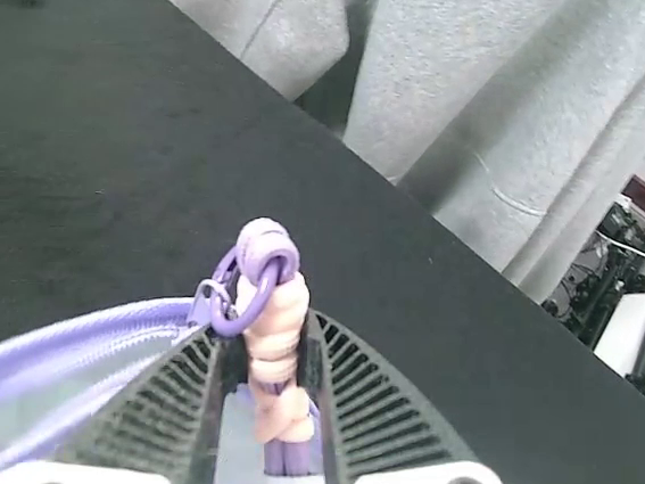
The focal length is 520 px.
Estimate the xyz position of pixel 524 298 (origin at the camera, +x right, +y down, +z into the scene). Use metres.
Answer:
(0.179, 0.050, 0.465)

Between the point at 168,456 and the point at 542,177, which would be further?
the point at 542,177

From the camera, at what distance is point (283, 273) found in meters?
0.13

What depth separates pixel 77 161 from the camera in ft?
1.37

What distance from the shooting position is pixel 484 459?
382 millimetres

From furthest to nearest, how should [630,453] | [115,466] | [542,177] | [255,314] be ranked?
[542,177]
[630,453]
[255,314]
[115,466]

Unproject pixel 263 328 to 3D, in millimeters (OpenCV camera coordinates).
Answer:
(-15, 22, 129)

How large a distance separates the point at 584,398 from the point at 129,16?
549mm

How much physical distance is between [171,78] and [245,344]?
0.42 metres

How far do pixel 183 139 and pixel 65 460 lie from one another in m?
0.40

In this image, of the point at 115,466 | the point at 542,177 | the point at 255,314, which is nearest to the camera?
the point at 115,466

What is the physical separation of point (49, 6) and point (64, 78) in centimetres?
10.2

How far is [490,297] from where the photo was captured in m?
0.46

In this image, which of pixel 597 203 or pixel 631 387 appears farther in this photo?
pixel 597 203

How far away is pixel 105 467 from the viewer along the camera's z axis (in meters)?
0.08

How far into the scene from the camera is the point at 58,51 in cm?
47.0

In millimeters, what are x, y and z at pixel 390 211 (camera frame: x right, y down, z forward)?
(62, -28, 473)

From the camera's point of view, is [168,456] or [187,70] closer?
[168,456]

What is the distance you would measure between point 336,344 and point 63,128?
0.40 meters

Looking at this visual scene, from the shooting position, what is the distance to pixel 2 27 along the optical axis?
18.48 inches

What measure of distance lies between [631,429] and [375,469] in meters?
0.43

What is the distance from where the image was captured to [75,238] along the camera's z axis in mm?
383

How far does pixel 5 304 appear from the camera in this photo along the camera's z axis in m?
0.35
